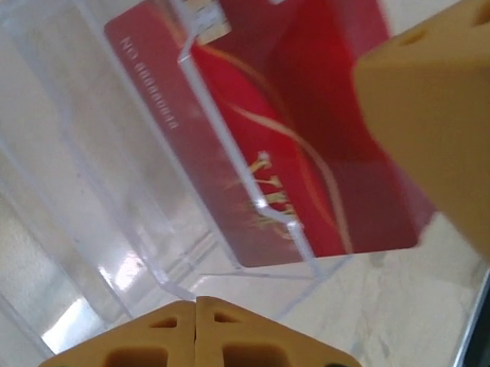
> how far is the hand from the red credit card at the finger tips
(Unit: inches) Use a full sentence.
The red credit card is located 2.8 inches from the end effector's fingertips.
